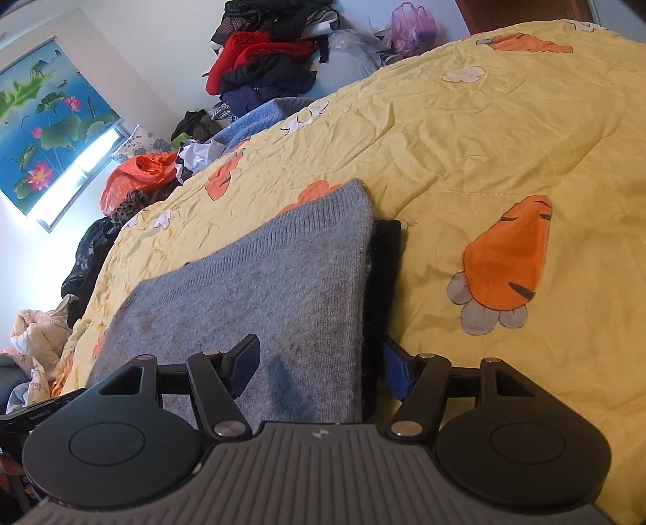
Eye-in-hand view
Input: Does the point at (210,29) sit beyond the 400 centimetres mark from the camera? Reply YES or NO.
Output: NO
